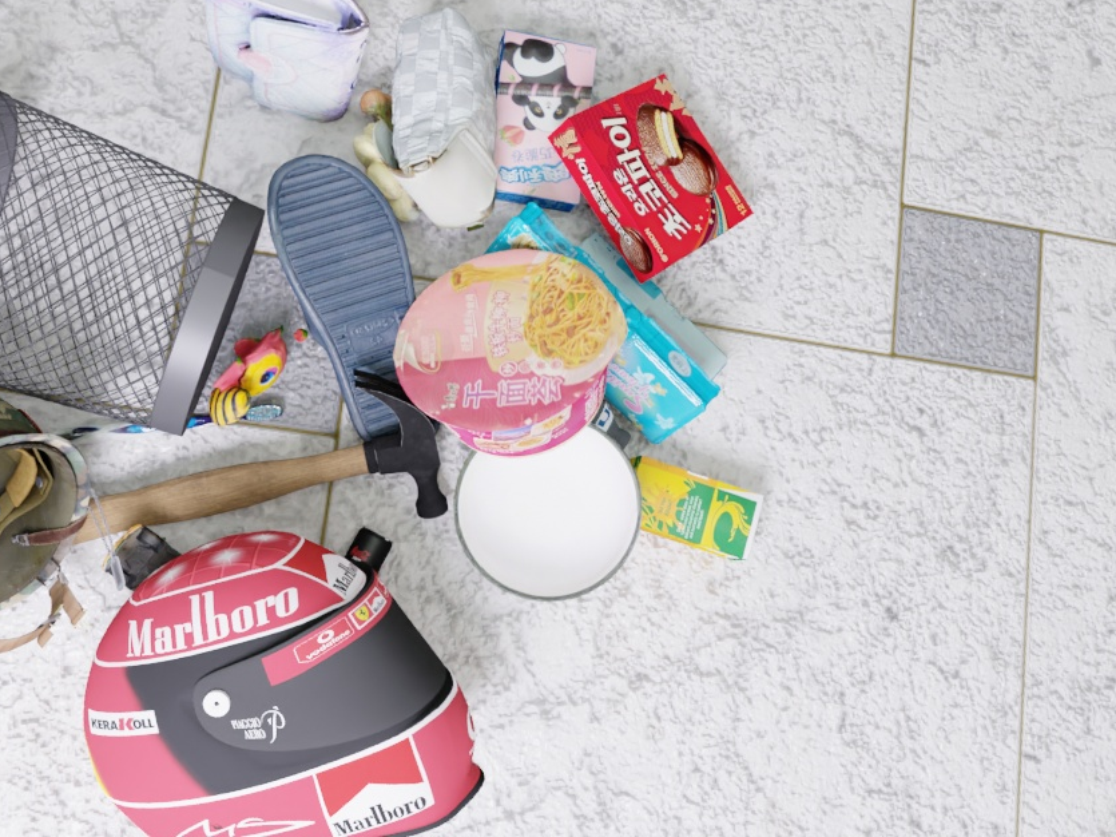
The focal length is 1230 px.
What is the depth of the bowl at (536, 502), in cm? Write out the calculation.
Edges: (453, 510), (641, 510)
Real size: about 15.7 cm
Apparent size = 641 - 453 = 188 px
Distance from the camera = focal length * real size / apparent size = 1230 * 15.7 / 188 = 102.7 cm
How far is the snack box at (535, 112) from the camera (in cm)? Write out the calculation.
Edges: (541, 35), (524, 204)
Real size: about 15.3 cm
Apparent size = sqrt((541 - 524)^2 + (204 - 35)^2) = 170 px
Distance from the camera = focal length * real size / apparent size = 1230 * 15.3 / 170 = 110.7 cm
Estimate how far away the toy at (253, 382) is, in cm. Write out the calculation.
Edges: (276, 329), (222, 425)
Real size: about 9.0 cm
Apparent size = sqrt((276 - 222)^2 + (425 - 329)^2) = 110 px
Distance from the camera = focal length * real size / apparent size = 1230 * 9.0 / 110 = 100.6 cm
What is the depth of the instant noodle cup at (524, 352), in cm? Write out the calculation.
Edges: (392, 350), (619, 350)
Real size: about 18.2 cm
Apparent size = 619 - 392 = 227 px
Distance from the camera = focal length * real size / apparent size = 1230 * 18.2 / 227 = 98.6 cm
